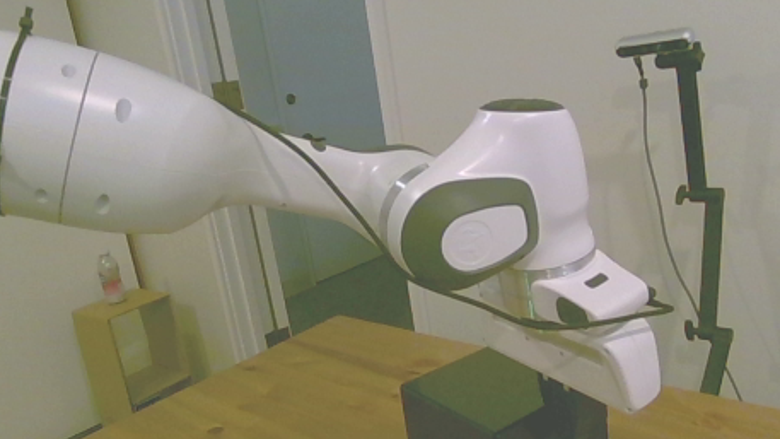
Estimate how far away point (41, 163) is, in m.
0.366
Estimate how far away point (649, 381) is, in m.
0.537
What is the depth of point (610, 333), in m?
0.526
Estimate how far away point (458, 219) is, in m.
0.479
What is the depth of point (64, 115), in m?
0.366
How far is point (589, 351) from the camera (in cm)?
55.9
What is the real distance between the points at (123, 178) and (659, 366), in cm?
41.4
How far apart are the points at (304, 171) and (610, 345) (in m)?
0.280
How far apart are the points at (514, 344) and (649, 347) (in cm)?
14.5
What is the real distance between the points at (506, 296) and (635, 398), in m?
0.134
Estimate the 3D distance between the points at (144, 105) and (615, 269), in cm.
37.2
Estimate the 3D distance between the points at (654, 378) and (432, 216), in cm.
22.7
